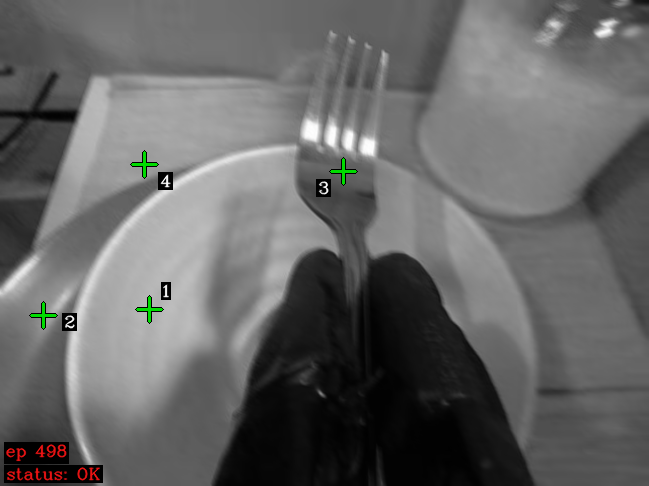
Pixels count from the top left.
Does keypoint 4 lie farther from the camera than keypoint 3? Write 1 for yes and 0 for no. 1
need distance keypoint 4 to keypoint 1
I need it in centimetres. 11.9 centimeters
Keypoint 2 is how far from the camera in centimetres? 18.3 centimeters
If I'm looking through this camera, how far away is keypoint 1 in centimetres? 16.7 centimeters
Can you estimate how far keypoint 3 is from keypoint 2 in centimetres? 15.7 centimeters
